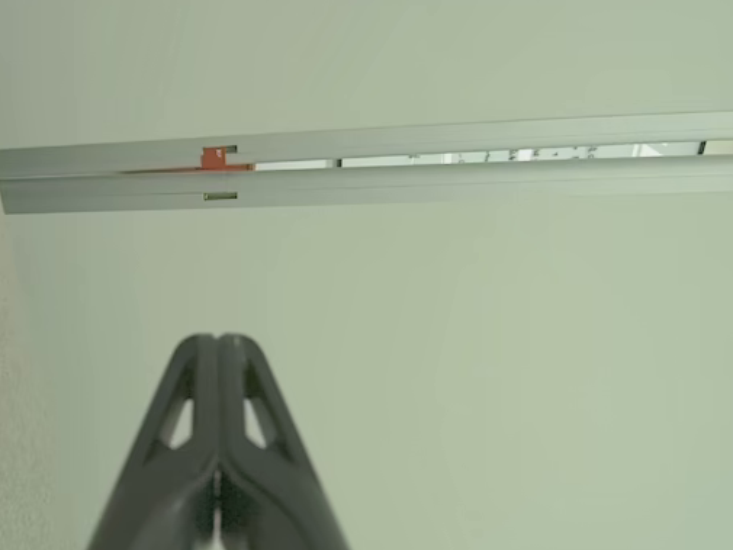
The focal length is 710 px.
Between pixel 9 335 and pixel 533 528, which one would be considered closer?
pixel 9 335

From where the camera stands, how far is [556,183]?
76.1cm

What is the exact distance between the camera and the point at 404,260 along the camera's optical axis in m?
0.782

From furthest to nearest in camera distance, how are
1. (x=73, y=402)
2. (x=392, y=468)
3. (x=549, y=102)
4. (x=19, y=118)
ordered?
(x=392, y=468)
(x=73, y=402)
(x=549, y=102)
(x=19, y=118)

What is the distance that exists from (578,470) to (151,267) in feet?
1.880

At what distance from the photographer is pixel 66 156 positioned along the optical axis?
2.254 ft

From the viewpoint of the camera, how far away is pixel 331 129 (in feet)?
2.344

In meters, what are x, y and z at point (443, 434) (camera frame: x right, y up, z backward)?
(0.090, -0.193, -0.888)

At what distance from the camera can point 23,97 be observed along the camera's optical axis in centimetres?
65.5

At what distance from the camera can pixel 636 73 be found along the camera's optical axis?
725 millimetres

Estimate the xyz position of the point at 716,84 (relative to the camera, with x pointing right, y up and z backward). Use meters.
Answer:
(0.311, 0.172, -0.739)

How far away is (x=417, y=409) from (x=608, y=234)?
27.8 centimetres

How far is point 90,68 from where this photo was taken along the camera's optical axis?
65.4cm

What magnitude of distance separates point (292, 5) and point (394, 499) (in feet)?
1.991

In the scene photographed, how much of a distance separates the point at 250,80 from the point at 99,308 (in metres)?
0.301

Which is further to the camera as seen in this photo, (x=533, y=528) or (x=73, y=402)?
(x=533, y=528)

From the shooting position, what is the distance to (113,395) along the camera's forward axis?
813mm

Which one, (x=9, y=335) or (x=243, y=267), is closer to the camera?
(x=9, y=335)

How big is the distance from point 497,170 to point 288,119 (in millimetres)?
210

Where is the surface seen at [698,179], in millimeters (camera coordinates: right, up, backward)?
(308, 89, -766)

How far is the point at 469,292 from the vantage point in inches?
31.67

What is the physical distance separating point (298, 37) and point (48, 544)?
1.613 ft

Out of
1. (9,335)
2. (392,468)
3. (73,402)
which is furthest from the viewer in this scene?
(392,468)
